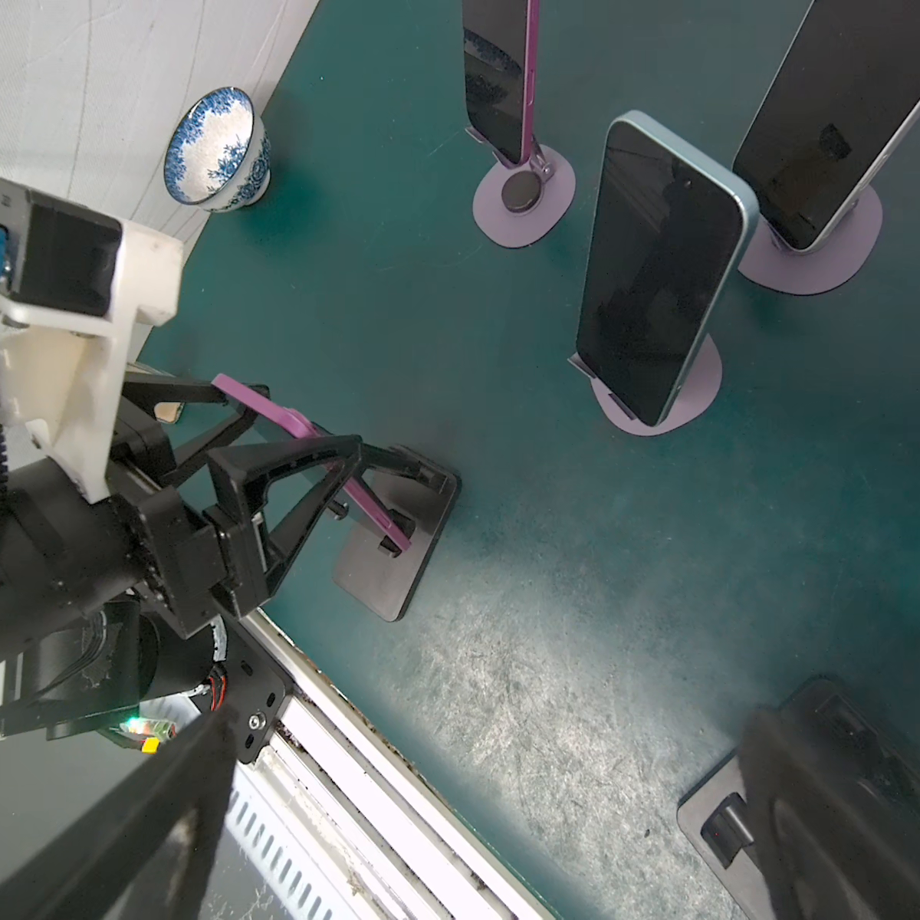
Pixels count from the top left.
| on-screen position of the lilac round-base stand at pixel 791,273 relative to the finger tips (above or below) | above |
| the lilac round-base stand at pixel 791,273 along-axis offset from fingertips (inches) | 11.3 |
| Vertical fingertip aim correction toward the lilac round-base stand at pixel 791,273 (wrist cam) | up |
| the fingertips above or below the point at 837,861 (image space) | above |
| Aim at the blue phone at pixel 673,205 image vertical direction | up |
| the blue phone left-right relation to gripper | right |
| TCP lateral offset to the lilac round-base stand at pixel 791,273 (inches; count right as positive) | +7.8 |
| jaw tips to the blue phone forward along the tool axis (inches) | 6.3 |
